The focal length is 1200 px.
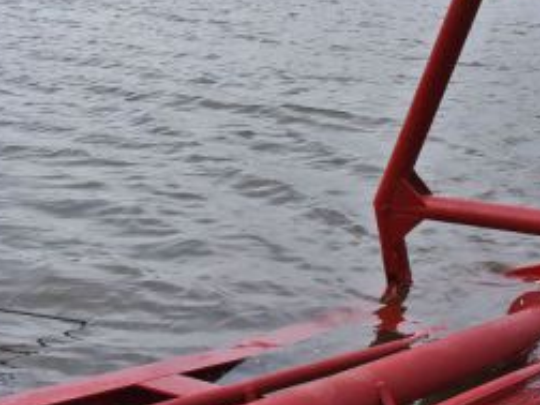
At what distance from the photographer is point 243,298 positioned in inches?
413

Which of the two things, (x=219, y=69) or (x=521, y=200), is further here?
(x=219, y=69)

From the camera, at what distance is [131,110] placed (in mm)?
19363

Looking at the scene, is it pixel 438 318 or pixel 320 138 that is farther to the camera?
pixel 320 138

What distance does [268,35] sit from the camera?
31.1 metres

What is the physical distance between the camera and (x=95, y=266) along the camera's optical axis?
11.0m

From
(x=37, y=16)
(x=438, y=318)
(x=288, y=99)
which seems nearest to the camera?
(x=438, y=318)

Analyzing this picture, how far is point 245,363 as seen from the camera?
8.61m

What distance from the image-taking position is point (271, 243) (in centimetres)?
1217

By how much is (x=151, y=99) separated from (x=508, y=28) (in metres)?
17.0

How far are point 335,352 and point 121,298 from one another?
2.09 metres

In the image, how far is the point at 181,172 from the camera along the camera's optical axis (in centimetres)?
1501

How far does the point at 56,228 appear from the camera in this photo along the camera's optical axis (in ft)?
39.7

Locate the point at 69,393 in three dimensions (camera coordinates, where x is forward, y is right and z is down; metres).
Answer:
(6.43, -1.07, 1.02)

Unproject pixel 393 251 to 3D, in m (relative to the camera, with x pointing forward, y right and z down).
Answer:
(9.68, 0.96, 0.38)

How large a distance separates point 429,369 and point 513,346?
4.60ft

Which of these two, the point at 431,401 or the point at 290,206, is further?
the point at 290,206

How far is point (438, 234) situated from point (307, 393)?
7378 mm

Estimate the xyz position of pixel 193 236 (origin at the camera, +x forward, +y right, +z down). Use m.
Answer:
(12.17, -0.77, 0.35)

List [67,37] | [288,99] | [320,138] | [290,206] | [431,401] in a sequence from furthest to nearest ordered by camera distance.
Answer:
1. [67,37]
2. [288,99]
3. [320,138]
4. [290,206]
5. [431,401]

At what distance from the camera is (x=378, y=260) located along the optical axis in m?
11.7

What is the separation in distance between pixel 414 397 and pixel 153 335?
11.3 ft

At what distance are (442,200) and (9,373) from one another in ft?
10.9
